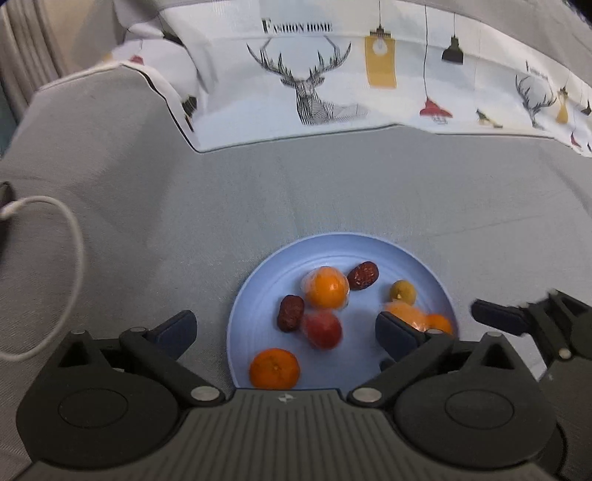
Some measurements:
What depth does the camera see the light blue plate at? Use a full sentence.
From the lens, the light blue plate is about 21 cm away.
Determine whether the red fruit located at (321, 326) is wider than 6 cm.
No
